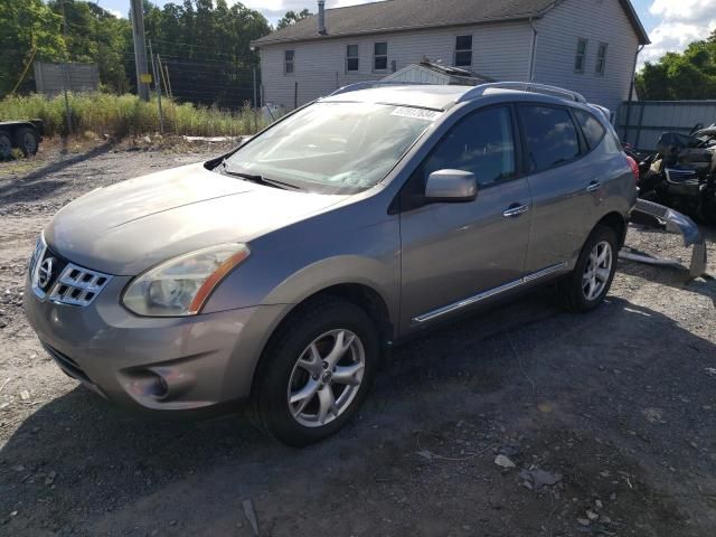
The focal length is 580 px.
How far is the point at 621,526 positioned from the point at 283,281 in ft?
6.10

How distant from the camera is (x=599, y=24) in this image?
79.7ft

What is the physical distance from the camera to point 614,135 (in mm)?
4988

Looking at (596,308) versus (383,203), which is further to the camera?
(596,308)

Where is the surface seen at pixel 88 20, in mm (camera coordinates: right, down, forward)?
(-25765, -23730, 55250)

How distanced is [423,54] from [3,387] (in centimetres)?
2376

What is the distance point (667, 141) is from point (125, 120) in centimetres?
1416

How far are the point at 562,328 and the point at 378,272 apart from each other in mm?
2294

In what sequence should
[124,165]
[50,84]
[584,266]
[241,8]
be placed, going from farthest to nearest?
[241,8]
[50,84]
[124,165]
[584,266]

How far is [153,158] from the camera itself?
13523 mm

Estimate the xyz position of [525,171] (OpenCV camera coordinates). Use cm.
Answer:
(114, -66, 395)

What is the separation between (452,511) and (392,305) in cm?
109

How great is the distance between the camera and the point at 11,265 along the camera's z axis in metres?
5.29

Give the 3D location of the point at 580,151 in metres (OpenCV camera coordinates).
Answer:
(1.74, -0.92, 4.52)

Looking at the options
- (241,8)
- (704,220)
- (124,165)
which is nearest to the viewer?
(704,220)

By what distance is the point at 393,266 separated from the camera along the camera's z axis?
3094mm

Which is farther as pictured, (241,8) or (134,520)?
(241,8)

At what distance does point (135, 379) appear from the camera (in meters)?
2.48

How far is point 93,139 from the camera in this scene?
52.1 ft

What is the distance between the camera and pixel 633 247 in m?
7.27

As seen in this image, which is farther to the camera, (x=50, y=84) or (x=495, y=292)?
(x=50, y=84)

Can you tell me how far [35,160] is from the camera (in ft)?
41.2

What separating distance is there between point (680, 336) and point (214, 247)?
3.88 m
